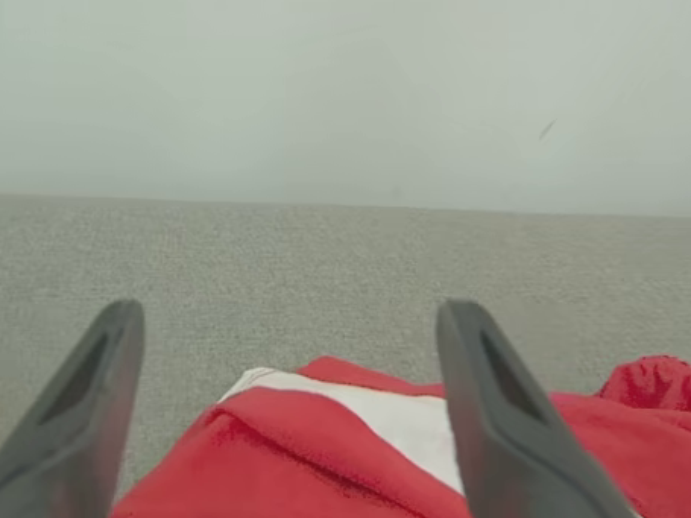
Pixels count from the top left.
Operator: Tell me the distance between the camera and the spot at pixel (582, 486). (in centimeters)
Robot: 7.4 cm.
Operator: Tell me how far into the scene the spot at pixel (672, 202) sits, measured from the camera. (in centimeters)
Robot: 70.4 cm.
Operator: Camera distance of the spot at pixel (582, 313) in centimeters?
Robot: 37.2 cm.
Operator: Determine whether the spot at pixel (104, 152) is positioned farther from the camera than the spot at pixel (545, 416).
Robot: Yes.
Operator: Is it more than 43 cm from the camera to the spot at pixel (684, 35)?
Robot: Yes.
